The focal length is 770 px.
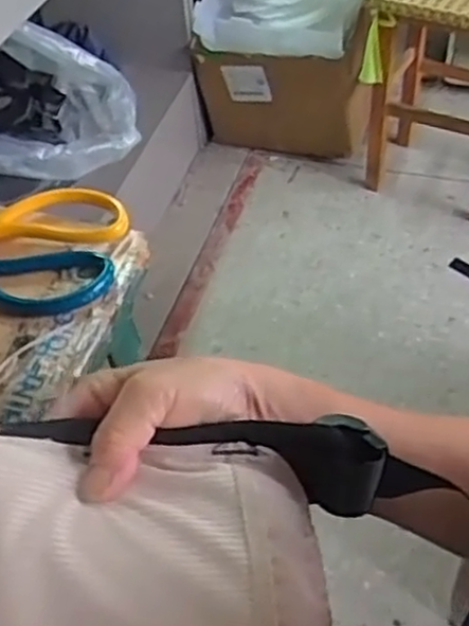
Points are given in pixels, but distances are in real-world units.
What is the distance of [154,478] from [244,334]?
1.154 meters

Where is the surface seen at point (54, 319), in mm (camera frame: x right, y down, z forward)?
(-111, 3, 483)

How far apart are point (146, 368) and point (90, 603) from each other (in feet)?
0.353

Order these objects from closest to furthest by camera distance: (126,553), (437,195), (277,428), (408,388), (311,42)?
(126,553) → (277,428) → (408,388) → (311,42) → (437,195)

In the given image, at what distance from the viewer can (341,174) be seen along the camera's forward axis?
5.936 feet

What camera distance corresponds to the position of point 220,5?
5.649ft

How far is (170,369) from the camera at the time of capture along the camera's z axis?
377 mm

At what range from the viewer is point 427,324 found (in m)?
1.486

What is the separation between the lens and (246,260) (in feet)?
5.352

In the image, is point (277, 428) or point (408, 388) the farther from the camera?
point (408, 388)

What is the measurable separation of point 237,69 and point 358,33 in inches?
12.48

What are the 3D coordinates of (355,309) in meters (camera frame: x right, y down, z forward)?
(0.242, -0.007, 1.536)

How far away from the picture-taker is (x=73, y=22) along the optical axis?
1.695 metres

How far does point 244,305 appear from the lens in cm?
156.0

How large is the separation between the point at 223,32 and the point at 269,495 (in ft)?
4.737

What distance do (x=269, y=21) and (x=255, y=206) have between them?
0.409 metres

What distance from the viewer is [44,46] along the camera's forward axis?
47.69 inches

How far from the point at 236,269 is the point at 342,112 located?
0.466 m

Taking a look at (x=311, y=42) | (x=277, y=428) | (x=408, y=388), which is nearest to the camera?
(x=277, y=428)

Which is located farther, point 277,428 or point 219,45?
point 219,45

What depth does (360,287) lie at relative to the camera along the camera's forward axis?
158.3 centimetres

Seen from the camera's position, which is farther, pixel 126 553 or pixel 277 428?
pixel 277 428

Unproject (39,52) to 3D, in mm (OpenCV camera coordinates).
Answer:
(-317, -423, 1223)
